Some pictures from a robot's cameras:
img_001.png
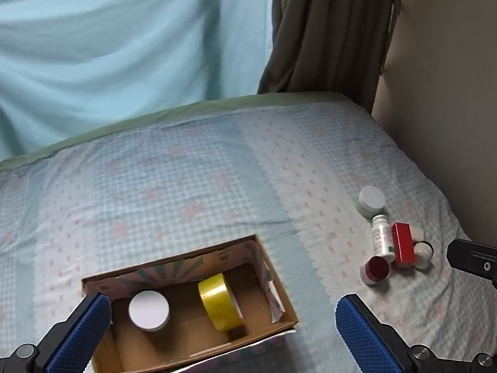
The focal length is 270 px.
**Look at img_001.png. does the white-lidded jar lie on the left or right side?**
left

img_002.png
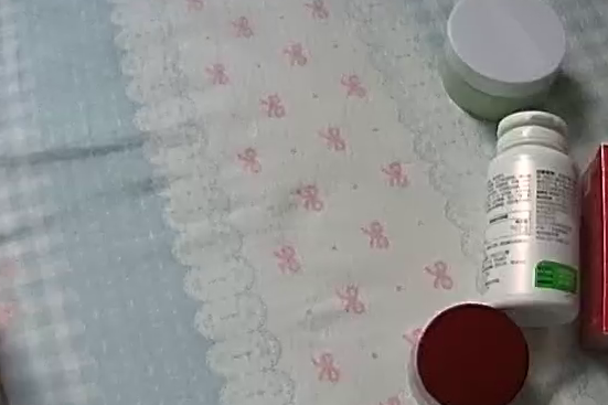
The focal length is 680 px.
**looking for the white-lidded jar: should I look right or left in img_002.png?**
right

